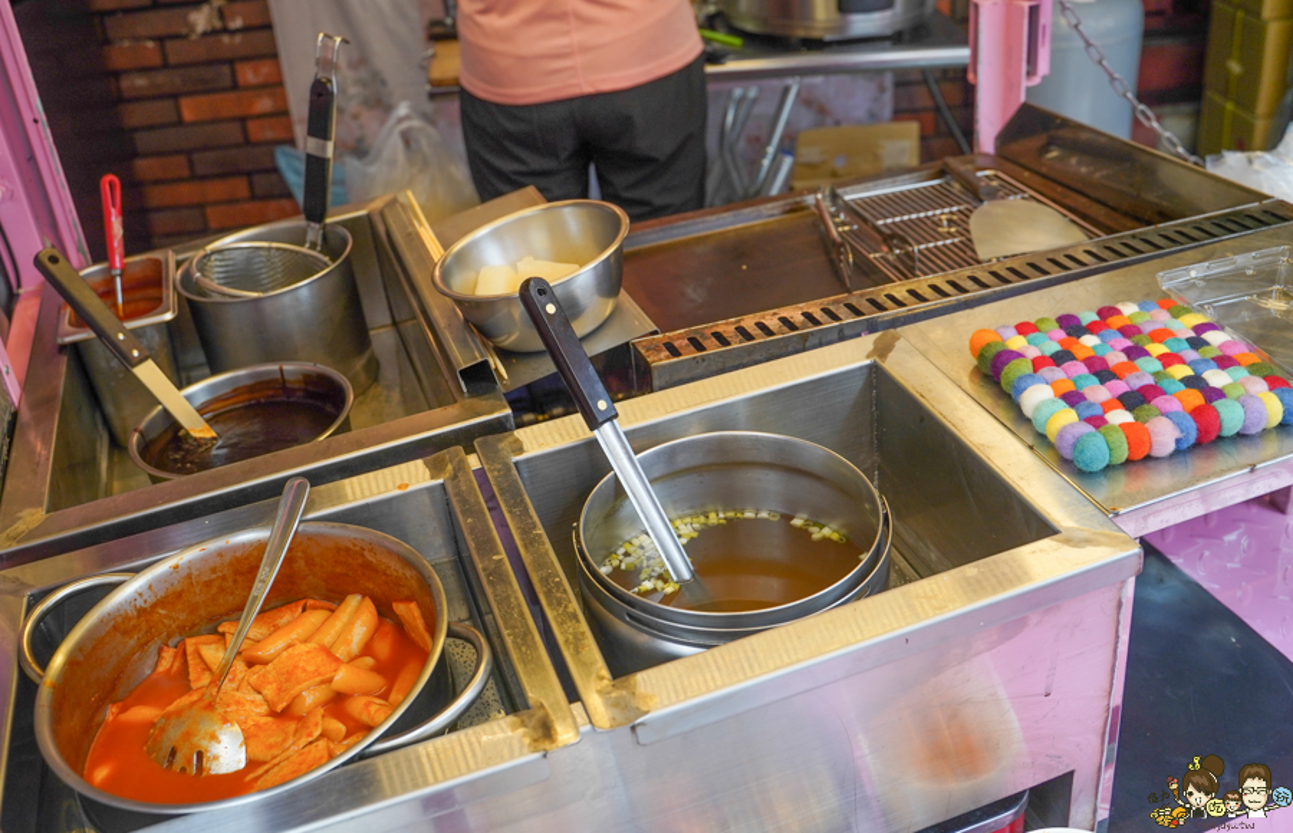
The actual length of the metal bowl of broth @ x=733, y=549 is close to 259 mm.
